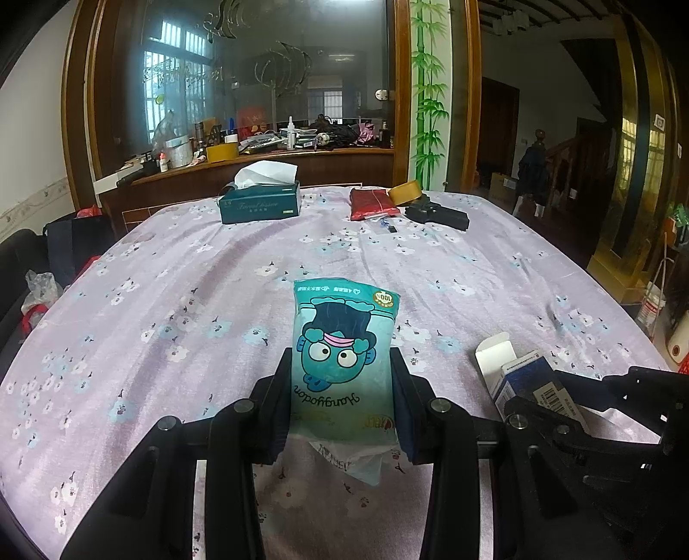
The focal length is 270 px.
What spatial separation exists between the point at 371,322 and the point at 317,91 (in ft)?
3.09

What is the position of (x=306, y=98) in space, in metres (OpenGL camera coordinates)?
(-0.126, 0.658, -0.751)

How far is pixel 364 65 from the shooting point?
684mm

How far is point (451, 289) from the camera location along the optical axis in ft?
0.90

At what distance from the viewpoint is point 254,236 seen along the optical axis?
0.38 meters

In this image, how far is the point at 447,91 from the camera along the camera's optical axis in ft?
2.40

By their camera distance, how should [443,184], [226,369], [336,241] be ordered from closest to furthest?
[226,369]
[336,241]
[443,184]

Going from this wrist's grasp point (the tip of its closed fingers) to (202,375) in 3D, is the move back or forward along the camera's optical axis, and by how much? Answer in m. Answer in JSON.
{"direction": "forward", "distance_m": 0.049}

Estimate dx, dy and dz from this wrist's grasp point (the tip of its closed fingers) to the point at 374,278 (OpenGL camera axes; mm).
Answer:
(36, 44, -164)

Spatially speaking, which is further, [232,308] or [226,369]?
[232,308]

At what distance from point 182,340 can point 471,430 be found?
0.23 m

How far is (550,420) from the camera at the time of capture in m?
0.09

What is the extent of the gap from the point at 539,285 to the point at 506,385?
0.22 m

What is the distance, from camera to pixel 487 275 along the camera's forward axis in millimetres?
297

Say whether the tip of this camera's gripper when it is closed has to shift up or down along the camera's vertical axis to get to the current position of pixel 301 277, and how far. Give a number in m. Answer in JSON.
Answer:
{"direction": "up", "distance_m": 0.045}

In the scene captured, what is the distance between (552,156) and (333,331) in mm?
3231

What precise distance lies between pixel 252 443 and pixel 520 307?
28.7 centimetres

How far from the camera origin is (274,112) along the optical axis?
0.77m

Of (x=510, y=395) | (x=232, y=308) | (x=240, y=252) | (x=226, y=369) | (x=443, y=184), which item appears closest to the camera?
(x=510, y=395)

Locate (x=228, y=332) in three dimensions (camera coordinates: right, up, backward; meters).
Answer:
(-0.102, -0.041, -0.220)

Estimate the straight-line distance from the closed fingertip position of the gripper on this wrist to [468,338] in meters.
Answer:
0.14

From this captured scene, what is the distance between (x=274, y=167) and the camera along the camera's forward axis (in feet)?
1.44

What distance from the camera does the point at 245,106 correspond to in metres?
0.74

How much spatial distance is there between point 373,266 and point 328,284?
7.93 inches

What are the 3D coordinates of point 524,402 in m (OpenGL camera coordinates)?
(0.102, -0.064, -0.112)

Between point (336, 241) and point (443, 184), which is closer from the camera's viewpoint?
point (336, 241)

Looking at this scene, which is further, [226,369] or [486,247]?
[486,247]
